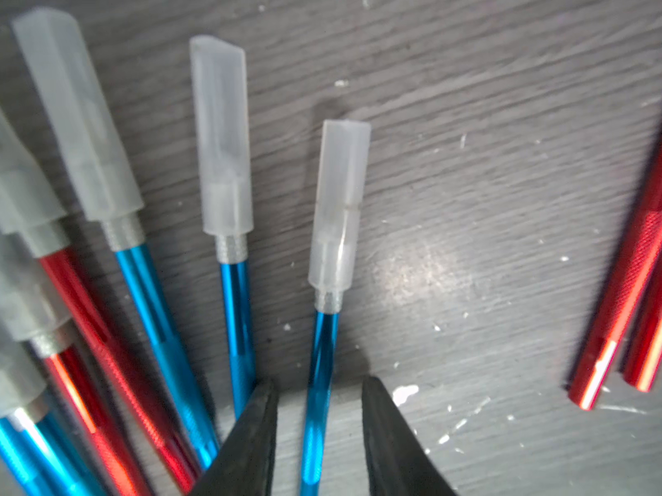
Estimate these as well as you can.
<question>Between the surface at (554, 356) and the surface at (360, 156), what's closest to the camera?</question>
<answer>surface at (360, 156)</answer>
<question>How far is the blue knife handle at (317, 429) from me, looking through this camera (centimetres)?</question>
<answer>10</answer>
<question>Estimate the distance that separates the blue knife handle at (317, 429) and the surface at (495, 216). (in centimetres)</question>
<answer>9</answer>
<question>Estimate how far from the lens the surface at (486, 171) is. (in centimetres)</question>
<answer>8</answer>
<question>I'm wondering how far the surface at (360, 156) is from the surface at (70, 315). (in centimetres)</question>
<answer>9</answer>
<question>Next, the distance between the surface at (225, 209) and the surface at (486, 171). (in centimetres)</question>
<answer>7</answer>
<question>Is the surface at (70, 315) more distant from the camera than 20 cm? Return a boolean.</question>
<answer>False</answer>
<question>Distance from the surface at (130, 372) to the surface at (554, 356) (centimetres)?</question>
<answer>14</answer>
